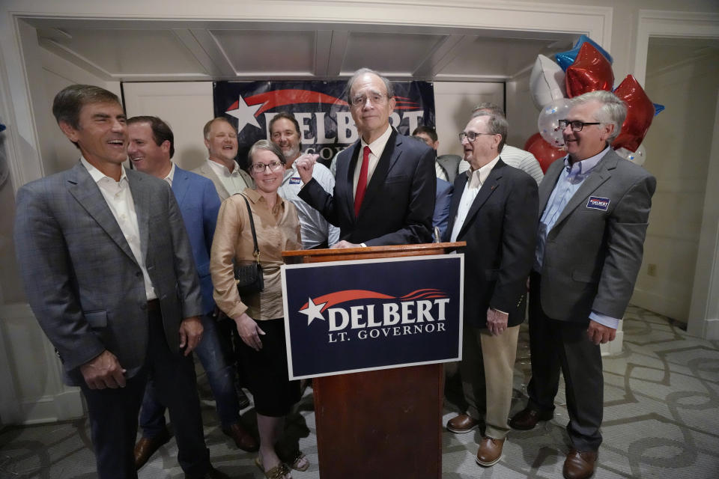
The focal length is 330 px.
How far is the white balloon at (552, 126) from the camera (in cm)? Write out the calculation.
Edge pixels: (563, 98), (554, 147)
Actual size: about 35.3 cm
Size in pixels = sqrt((563 - 554)^2 + (147 - 98)^2) = 50 px
Depth = focal length * actual size / size in pixels = 330 * 35.3 / 50 = 233.0 cm
